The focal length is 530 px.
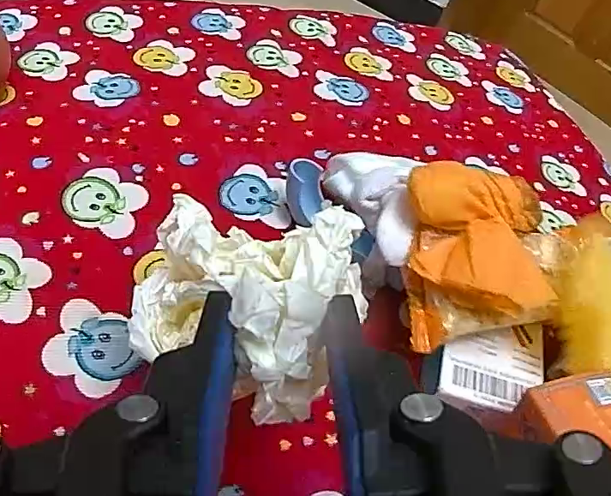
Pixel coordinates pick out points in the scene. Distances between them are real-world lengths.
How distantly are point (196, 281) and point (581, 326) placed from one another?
0.478 feet

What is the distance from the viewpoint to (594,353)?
17.8cm

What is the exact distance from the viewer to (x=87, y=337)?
0.596 ft

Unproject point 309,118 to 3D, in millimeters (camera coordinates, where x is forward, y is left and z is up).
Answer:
(298, -3, 74)

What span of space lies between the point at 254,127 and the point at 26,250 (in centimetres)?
13.9

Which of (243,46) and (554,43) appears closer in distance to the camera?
(243,46)

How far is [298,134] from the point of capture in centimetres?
28.6

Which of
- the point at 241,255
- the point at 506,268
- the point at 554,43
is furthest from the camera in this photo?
the point at 554,43

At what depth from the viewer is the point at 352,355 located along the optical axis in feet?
0.320

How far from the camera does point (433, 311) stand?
0.591 ft

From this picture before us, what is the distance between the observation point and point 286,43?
0.346 metres

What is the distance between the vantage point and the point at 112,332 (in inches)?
7.36

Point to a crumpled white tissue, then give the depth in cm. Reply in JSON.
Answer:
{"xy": [268, 283], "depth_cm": 12.5}

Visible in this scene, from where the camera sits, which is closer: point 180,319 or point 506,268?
point 180,319

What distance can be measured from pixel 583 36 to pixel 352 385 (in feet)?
6.263

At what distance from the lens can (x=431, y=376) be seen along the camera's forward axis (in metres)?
0.196

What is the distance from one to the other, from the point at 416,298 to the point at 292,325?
0.234ft

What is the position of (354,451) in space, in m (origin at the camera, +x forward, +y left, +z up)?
(0.078, -0.008, -0.032)
